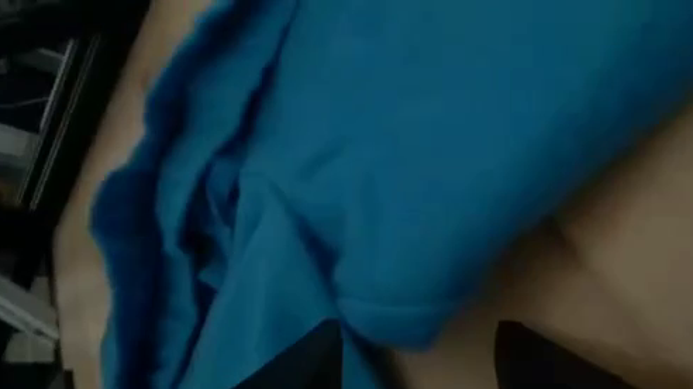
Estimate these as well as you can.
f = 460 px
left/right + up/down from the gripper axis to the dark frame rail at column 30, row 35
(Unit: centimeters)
Just 24.1 cm to the left and 8.7 cm up.
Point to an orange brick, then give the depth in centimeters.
This photo doesn't show any orange brick.
